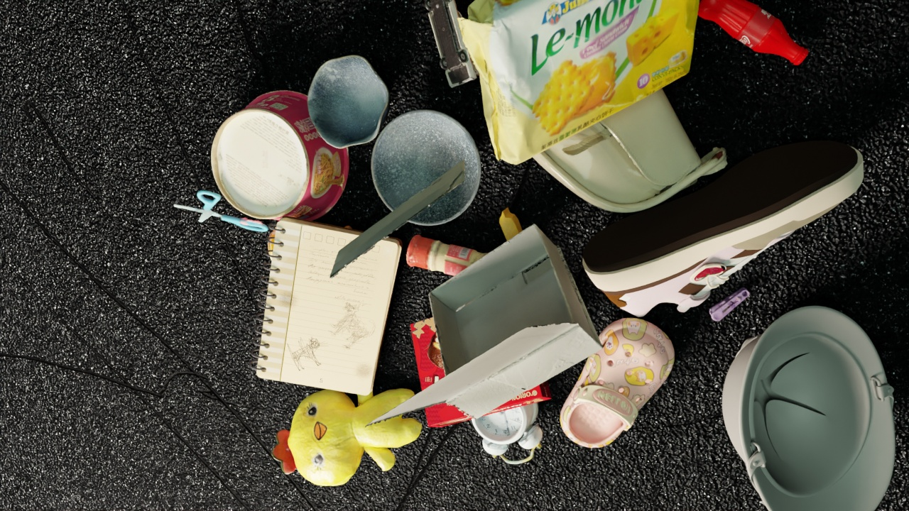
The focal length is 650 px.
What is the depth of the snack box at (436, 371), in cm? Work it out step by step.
Edges: (420, 384), (549, 384)
Physical span across the line of sight ~ 16.2 cm
Span in pixels = 549 - 420 = 129 px
Distance = focal length * physical span / span in pixels = 650 * 16.2 / 129 = 81.6 cm
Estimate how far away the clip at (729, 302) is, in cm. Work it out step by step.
Edges: (711, 319), (747, 289)
Physical span across the line of sight ~ 5.4 cm
Span in pixels = sqrt((747 - 711)**2 + (319 - 289)**2) = 47 px
Distance = focal length * physical span / span in pixels = 650 * 5.4 / 47 = 74.7 cm
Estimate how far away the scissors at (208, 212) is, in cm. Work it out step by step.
Edges: (174, 205), (269, 229)
Physical span across the line of sight ~ 13.2 cm
Span in pixels = sqrt((269 - 174)**2 + (229 - 205)**2) = 98 px
Distance = focal length * physical span / span in pixels = 650 * 13.2 / 98 = 87.6 cm
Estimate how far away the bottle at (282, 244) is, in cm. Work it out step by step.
Edges: (269, 228), (351, 230)
Physical span across the line of sight ~ 10.9 cm
Span in pixels = sqrt((351 - 269)**2 + (230 - 228)**2) = 82 px
Distance = focal length * physical span / span in pixels = 650 * 10.9 / 82 = 86.4 cm
